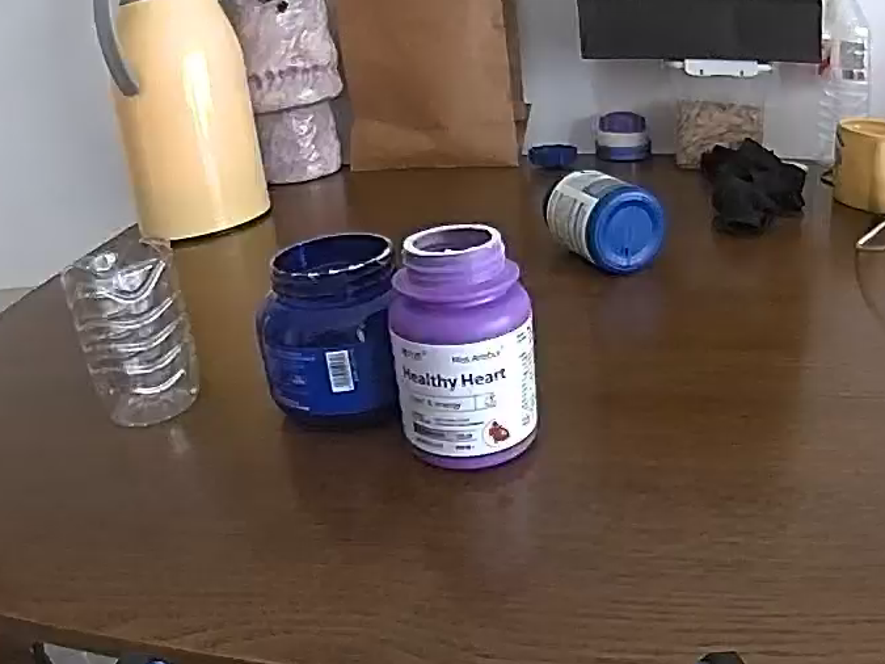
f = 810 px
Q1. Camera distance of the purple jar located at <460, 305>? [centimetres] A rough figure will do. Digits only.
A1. 33

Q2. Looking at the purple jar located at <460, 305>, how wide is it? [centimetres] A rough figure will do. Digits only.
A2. 6

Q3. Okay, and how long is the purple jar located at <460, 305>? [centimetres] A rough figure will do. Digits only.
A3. 11

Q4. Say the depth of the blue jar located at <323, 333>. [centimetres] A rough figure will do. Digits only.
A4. 37

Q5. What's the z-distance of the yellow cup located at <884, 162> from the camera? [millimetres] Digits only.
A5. 594

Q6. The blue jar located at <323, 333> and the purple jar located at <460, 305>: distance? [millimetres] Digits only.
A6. 79

